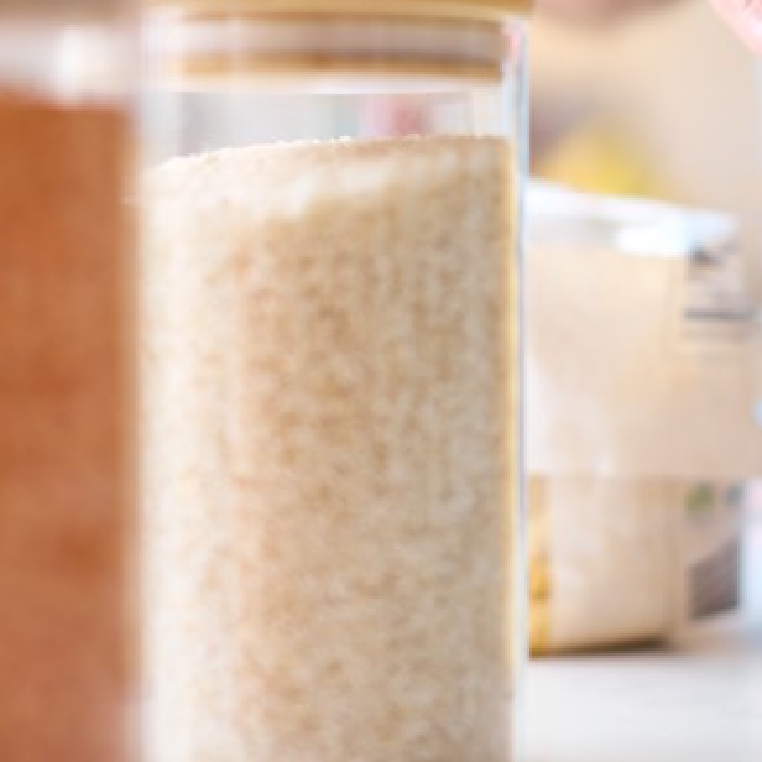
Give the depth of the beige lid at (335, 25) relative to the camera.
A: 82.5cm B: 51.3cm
A
